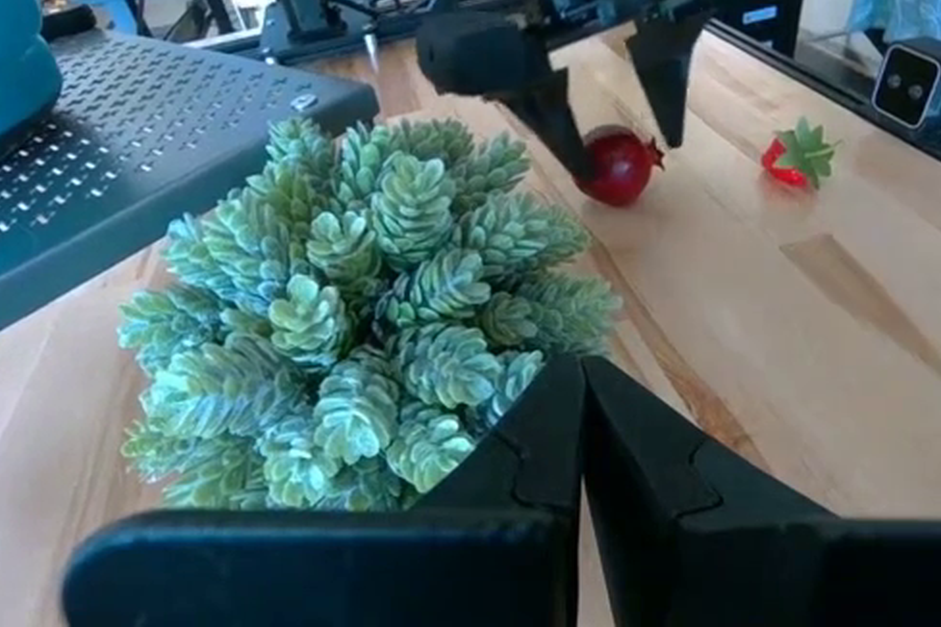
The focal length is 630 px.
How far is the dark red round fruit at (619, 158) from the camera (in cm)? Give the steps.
Real size ~ 4.6 cm
Endpoints: (603, 200), (631, 130)
Apparent size = sqrt((631 - 603)**2 + (200 - 130)**2) = 75 px
Distance from the camera = focal length * real size / apparent size = 630 * 4.6 / 75 = 38.6 cm
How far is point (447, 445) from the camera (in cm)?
15.1
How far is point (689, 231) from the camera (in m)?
0.378
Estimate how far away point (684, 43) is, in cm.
35.0
